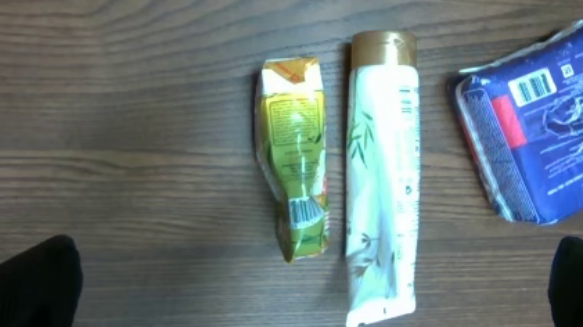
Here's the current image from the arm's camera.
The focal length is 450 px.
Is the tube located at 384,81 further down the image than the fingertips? no
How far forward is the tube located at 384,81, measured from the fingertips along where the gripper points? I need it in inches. 8.4 in
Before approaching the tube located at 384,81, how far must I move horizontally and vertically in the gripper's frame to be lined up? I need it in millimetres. right by 53 mm / down by 49 mm
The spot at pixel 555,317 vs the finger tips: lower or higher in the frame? lower
